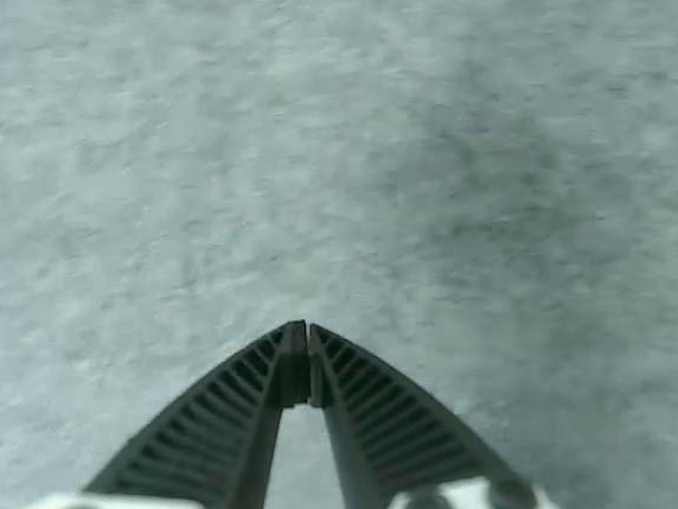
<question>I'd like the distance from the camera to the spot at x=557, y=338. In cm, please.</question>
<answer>25.7 centimetres</answer>
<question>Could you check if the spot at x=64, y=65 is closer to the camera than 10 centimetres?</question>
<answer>Nope</answer>
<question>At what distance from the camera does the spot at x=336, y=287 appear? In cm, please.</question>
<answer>26.7 centimetres</answer>
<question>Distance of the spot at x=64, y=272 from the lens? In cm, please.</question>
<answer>27.8 centimetres</answer>
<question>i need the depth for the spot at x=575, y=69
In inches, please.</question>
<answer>10.4 inches</answer>
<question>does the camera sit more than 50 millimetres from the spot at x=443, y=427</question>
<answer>Yep</answer>
